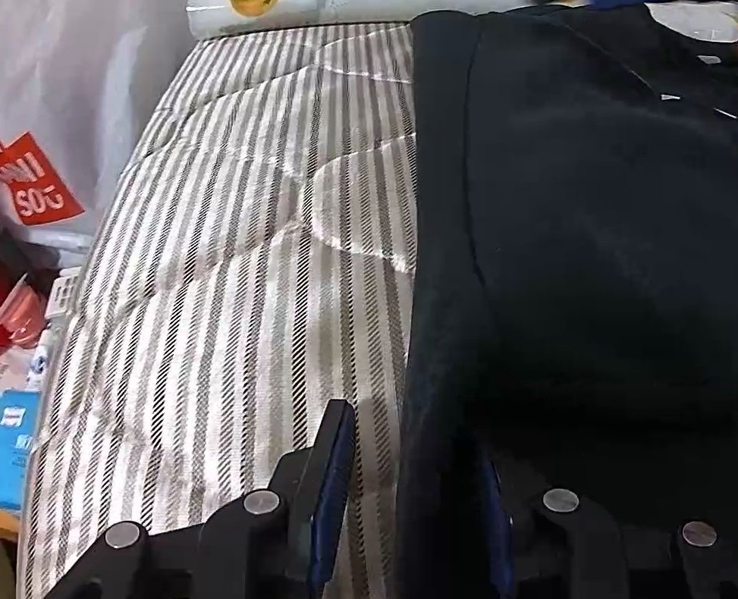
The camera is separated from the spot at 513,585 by 0.06 m.
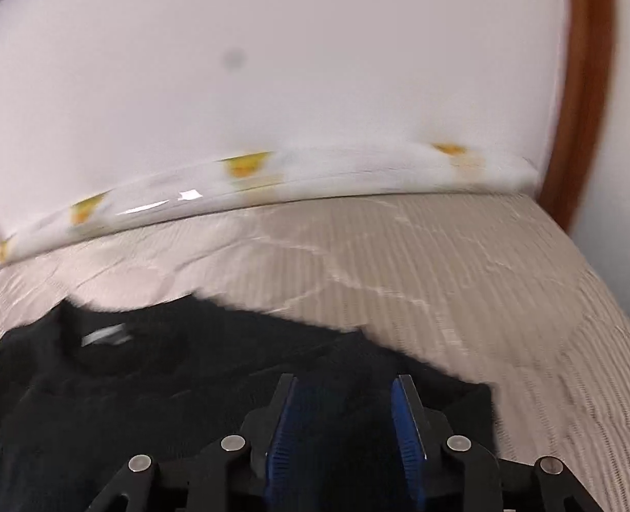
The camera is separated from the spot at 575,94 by 0.28 m.
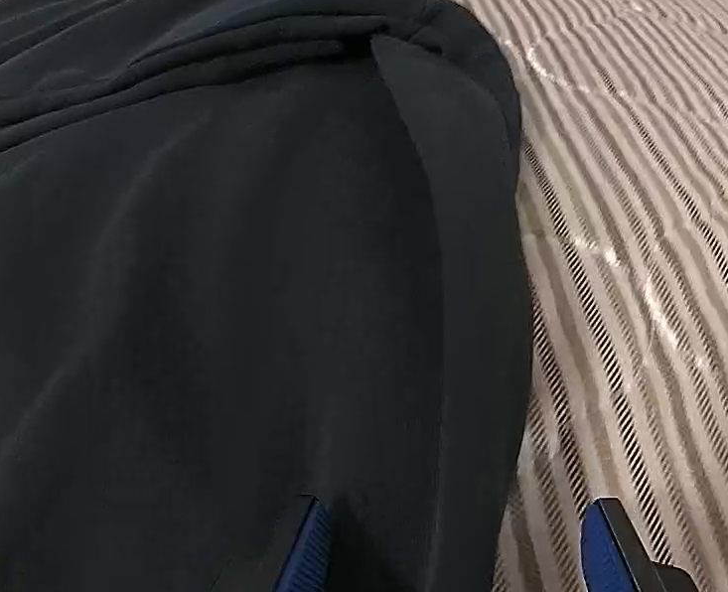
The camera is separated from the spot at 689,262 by 0.17 m.
